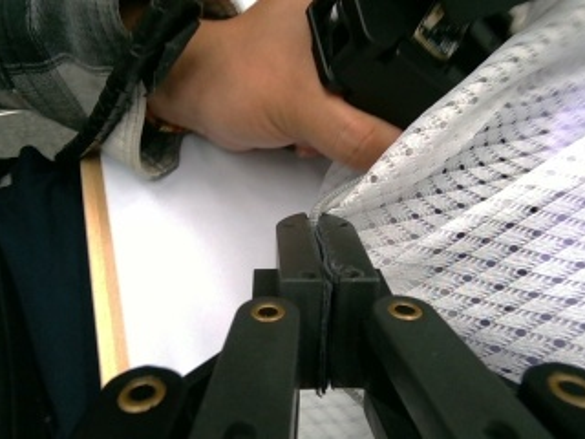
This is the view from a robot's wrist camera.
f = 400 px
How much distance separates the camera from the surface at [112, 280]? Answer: Seen from the camera, the surface at [112, 280] lies at a depth of 7.4 inches.
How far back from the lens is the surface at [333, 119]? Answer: The camera depth at the surface at [333, 119] is 5.5 inches.
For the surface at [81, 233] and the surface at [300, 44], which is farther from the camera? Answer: In terms of distance to the camera, between the surface at [81, 233] and the surface at [300, 44] the larger belongs to the surface at [81, 233].
